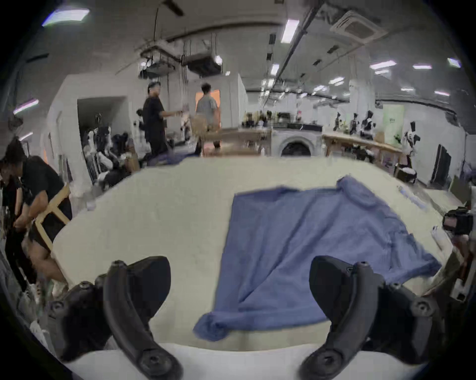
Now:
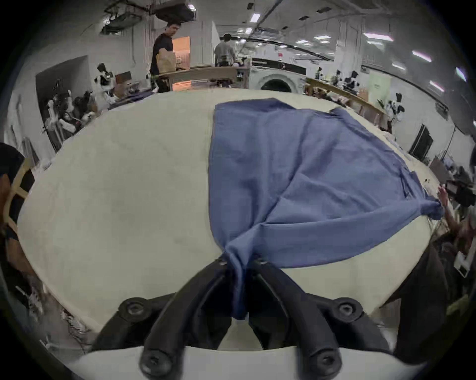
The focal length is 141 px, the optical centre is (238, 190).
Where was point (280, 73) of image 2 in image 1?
[299, 135]
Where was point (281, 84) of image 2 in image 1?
[301, 144]
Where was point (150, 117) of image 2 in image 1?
[183, 196]
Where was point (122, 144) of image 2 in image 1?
[164, 223]
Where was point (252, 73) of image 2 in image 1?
[274, 137]
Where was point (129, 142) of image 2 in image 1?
[169, 222]
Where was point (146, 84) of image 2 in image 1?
[180, 136]
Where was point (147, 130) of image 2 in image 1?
[182, 212]
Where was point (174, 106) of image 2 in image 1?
[203, 184]
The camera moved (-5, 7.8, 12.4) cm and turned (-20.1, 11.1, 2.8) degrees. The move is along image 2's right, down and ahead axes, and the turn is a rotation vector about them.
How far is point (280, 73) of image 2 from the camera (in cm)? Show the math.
Match in image 1: (299, 135)
Lens distortion: too large to triangulate
Depth by eye: about 101.6 cm
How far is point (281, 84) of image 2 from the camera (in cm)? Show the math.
Match in image 1: (301, 144)
Lens distortion: too large to triangulate
Depth by eye: about 112.6 cm
